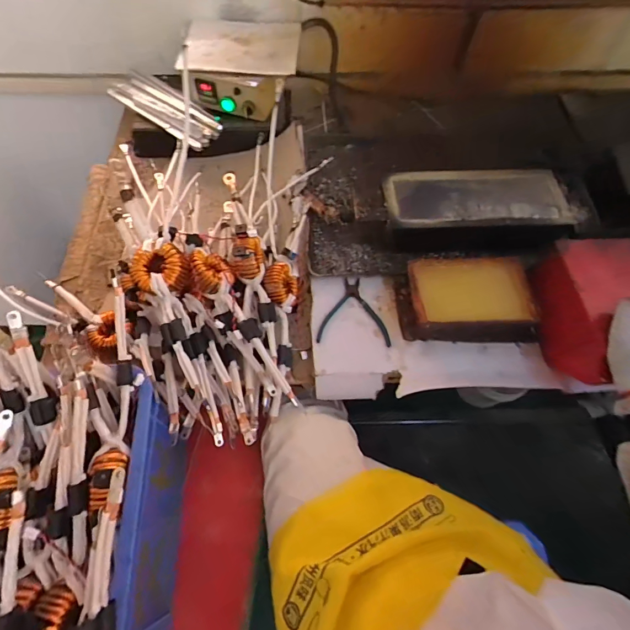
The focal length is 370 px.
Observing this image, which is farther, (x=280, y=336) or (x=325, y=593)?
(x=280, y=336)

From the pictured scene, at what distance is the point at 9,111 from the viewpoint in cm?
102.4

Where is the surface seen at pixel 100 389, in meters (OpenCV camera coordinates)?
(-0.277, 0.097, 0.477)

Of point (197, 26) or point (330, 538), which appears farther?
point (197, 26)

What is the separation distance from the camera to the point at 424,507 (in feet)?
1.774

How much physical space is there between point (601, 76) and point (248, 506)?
1.448m

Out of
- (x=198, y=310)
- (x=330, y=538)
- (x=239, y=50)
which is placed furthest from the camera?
(x=239, y=50)

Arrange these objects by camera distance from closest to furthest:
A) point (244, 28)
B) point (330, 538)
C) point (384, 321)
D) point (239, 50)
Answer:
point (330, 538) → point (384, 321) → point (239, 50) → point (244, 28)

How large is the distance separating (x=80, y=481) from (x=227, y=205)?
1.739ft

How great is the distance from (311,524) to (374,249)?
49.2 cm

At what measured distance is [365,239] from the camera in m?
0.736

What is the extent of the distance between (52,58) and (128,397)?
1.026 m

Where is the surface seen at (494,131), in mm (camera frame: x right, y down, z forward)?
(502, -515, 1032)

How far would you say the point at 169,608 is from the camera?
51.4 cm

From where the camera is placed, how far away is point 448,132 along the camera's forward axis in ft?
3.970

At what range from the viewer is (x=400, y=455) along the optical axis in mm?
1422

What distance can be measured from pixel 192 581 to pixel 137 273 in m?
0.464

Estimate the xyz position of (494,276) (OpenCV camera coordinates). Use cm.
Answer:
(31.0, -6.7, 63.7)

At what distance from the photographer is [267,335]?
1.950ft

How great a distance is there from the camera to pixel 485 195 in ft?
2.472

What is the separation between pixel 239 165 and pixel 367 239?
13.73 inches

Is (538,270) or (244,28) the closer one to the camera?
(538,270)

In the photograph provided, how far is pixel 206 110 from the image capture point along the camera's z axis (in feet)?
2.784
